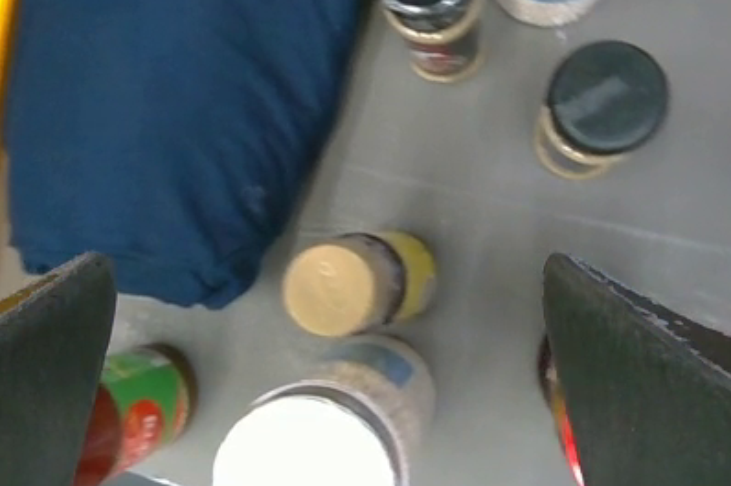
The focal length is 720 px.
What's the actual width across the black cap at (608, 90)?
1: 0.079 meters
2: 0.040 meters
-> 2: 0.040 meters
